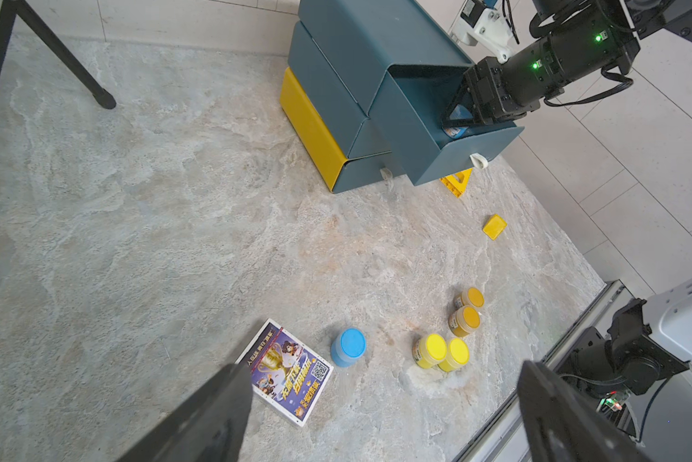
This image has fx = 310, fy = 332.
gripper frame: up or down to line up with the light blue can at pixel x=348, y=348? down
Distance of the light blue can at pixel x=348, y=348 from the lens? 328 mm
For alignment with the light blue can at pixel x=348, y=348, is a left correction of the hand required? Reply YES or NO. YES
